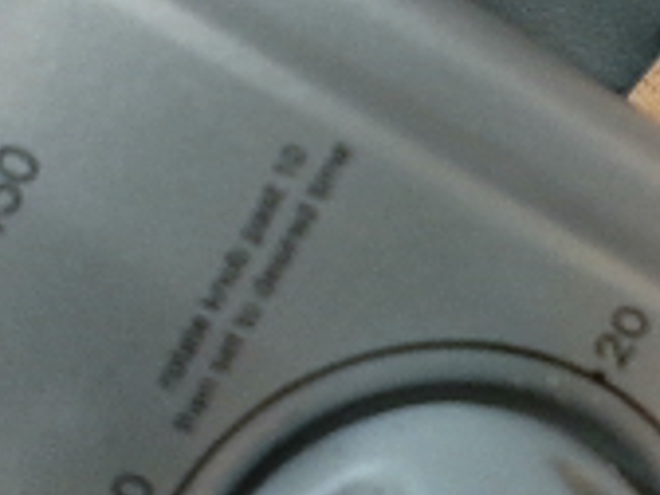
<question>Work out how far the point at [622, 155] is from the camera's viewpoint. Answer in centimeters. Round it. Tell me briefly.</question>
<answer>Looking through the camera, the point at [622, 155] is about 8 cm away.</answer>
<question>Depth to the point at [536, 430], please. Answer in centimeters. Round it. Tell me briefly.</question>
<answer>The point at [536, 430] lies at roughly 8 cm from the camera.</answer>
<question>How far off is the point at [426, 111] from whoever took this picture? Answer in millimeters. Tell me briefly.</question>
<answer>The camera sees the point at [426, 111] at a depth of 77 mm.</answer>
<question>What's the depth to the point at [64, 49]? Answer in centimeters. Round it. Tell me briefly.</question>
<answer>The distance from the camera to the point at [64, 49] is 7 cm.</answer>
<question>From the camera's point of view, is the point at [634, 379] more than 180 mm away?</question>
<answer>no</answer>
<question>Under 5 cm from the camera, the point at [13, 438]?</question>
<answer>no</answer>
